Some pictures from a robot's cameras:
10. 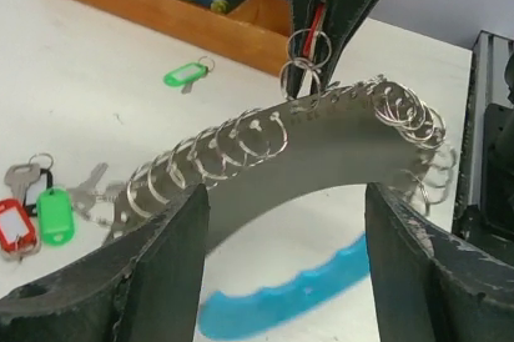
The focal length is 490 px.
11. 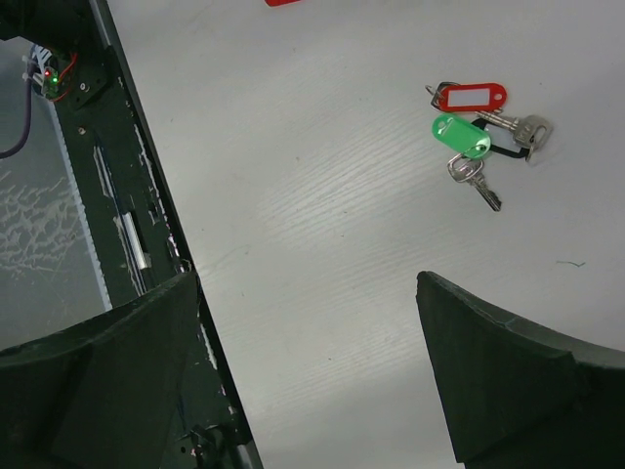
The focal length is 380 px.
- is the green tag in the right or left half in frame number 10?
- left
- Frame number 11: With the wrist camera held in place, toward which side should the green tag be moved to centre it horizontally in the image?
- left
